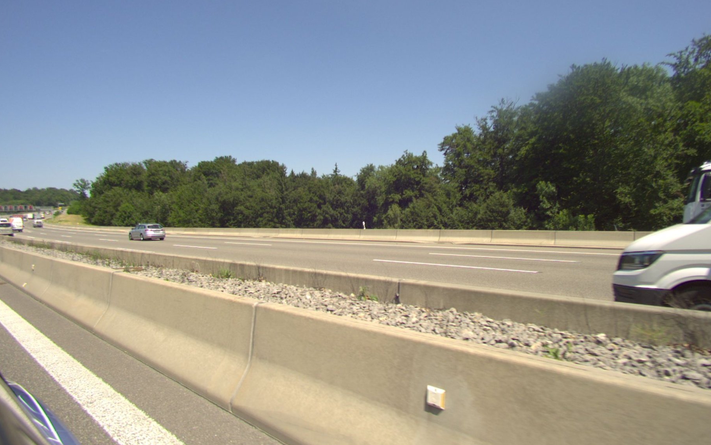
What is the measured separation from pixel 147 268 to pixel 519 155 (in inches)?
2055

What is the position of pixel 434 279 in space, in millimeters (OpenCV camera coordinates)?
(1928, 1351, 9568)

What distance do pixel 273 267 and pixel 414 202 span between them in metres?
53.1

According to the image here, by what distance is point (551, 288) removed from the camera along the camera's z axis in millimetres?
8253

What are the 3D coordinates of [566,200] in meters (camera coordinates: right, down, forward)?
(25.11, -2.51, 46.67)

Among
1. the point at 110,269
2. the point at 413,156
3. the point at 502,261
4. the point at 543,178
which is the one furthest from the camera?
the point at 413,156

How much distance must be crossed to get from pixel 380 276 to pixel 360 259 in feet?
15.2

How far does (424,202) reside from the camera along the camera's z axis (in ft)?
217

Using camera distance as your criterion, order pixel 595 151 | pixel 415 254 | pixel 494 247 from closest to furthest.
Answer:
pixel 415 254 < pixel 494 247 < pixel 595 151

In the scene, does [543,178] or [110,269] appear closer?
[110,269]

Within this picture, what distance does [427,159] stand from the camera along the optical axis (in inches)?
2694

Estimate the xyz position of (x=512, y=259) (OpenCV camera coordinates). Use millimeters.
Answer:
(5726, 1319, 14302)

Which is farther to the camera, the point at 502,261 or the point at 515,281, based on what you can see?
the point at 502,261

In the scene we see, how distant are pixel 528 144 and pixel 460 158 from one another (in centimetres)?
1639

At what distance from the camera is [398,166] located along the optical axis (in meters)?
68.6

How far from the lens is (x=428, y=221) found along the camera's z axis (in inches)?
2423

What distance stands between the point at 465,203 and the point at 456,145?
1904 cm

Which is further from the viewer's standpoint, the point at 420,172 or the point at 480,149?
the point at 420,172

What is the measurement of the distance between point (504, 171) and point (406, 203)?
17487mm

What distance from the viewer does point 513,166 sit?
58762 mm

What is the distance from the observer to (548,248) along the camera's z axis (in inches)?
746

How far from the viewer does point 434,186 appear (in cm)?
6593

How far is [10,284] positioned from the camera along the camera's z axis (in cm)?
951
